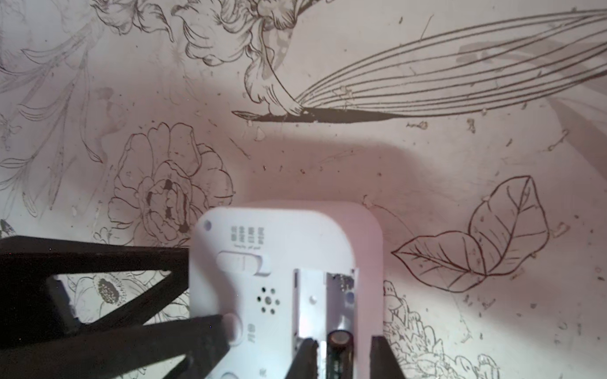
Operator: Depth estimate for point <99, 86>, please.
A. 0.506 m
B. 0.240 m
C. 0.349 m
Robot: B. 0.240 m
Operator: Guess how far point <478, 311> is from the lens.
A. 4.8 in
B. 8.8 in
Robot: A. 4.8 in
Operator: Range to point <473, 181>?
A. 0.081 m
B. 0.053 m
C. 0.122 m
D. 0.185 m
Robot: C. 0.122 m
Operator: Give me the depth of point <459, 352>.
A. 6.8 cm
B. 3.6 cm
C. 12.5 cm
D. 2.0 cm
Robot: C. 12.5 cm
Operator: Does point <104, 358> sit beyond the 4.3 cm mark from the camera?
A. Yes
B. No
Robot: A. Yes
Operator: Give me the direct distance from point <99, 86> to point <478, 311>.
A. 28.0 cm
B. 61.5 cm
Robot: A. 28.0 cm
